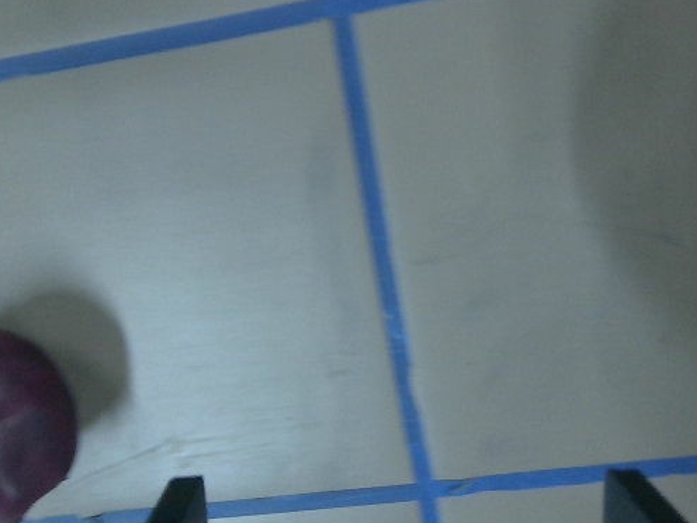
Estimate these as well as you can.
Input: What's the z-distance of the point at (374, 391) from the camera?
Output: 32.7 centimeters
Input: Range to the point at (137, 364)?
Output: 33.7 centimeters
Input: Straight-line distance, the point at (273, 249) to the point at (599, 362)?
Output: 16.5 centimeters
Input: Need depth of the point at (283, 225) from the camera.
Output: 31.1 centimeters
